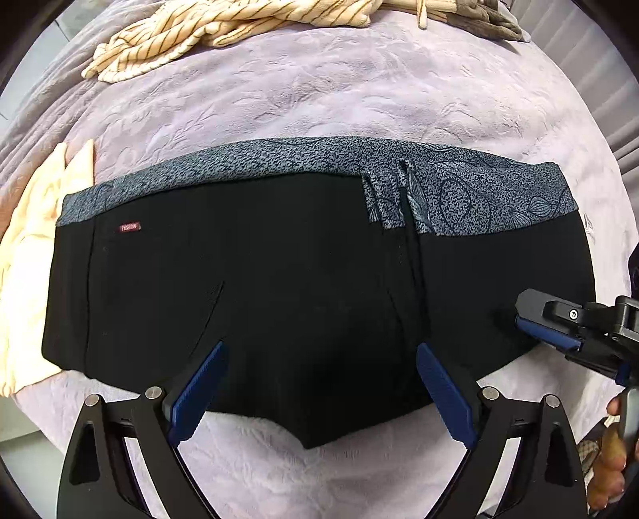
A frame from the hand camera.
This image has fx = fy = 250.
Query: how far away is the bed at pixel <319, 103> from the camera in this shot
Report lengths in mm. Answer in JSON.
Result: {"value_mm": 198}
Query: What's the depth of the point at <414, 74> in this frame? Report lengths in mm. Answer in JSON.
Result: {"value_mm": 193}
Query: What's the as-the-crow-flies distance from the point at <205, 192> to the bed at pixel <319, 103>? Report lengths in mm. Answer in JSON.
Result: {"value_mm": 135}
